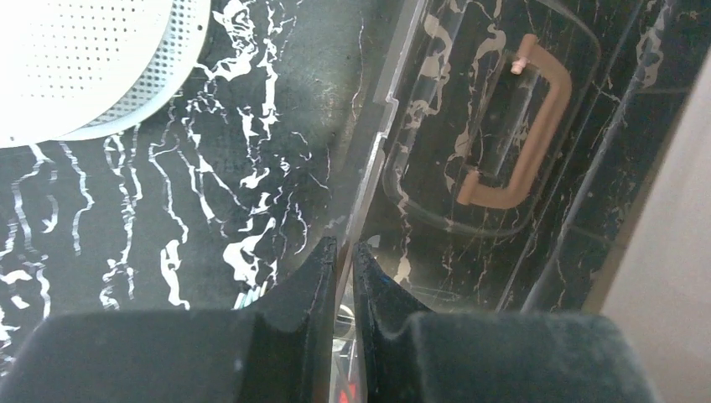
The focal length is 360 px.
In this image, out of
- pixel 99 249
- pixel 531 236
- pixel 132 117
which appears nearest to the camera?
pixel 132 117

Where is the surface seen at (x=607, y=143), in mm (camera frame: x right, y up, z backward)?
(206, 49, -286)

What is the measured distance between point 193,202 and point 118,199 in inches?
2.02

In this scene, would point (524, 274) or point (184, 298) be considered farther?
point (524, 274)

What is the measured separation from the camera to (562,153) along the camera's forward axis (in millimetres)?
284

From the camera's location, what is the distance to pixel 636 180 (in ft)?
0.972

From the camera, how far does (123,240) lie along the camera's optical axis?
0.262m

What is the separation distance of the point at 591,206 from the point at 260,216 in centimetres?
26.9

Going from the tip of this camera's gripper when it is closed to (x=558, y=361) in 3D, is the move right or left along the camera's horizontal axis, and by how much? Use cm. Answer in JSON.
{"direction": "right", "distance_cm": 2.0}

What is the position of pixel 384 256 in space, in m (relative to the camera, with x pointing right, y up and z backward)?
(0.028, -0.041, -0.288)

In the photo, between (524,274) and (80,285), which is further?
(524,274)

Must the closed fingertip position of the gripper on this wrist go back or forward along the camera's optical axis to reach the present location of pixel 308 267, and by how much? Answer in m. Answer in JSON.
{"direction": "back", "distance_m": 0.040}

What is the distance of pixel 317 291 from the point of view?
9.0 cm

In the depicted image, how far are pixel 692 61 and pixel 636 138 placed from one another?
0.219 ft

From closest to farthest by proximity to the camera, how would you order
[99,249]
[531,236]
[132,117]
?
[132,117] → [99,249] → [531,236]

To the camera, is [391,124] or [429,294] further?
[429,294]

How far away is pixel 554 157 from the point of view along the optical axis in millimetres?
284

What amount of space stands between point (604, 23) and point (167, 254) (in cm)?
36.4

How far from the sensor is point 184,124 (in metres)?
0.249

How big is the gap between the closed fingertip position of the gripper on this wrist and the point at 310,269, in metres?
0.043

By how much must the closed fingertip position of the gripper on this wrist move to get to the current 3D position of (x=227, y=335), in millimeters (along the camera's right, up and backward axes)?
(-8, 6, 117)

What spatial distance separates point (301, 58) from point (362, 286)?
7.81 inches

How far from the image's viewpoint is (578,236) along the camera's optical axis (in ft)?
0.995

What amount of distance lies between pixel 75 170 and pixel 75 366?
0.275 meters

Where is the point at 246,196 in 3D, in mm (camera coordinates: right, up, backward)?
(-75, 7, -265)

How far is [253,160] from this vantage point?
0.260 m

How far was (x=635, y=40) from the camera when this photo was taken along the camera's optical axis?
0.267m
